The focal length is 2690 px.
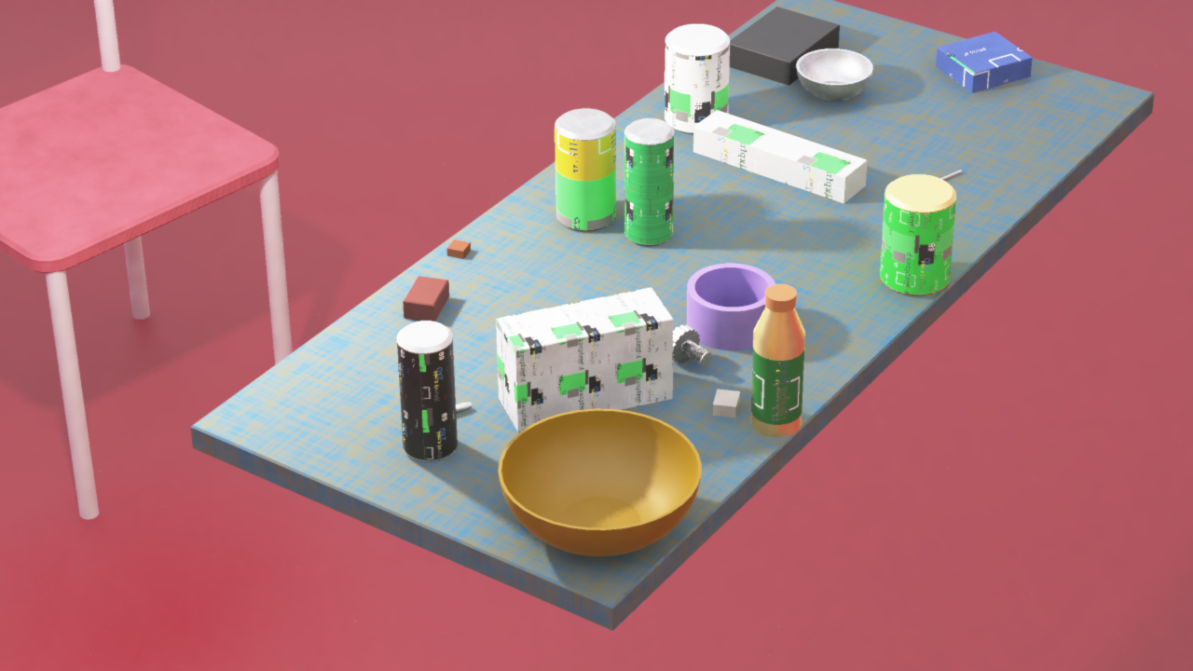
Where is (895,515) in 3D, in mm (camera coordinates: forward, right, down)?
(3972, 441, 267)

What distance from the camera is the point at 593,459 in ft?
8.411

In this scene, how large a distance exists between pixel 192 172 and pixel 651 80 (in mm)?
1396

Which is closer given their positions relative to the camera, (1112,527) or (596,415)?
(596,415)

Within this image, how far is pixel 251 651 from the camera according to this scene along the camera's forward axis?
3726 mm

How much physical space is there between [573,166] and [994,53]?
2.039ft

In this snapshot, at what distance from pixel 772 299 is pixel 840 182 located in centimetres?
46.2

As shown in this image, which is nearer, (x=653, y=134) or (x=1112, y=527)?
(x=653, y=134)

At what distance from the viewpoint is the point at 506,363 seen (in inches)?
103.57

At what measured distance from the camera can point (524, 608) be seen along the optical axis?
3.801m

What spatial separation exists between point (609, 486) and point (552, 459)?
0.060m

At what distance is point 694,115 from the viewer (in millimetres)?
3111

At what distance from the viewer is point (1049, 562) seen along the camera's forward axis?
152.68 inches

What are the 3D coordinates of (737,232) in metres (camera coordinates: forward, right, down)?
(2.949, 0.155, -0.113)

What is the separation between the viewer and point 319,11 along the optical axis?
5.346 metres

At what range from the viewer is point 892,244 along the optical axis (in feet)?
9.240

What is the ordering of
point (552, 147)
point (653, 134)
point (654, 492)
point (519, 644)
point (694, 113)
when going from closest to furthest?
point (654, 492) → point (653, 134) → point (694, 113) → point (519, 644) → point (552, 147)
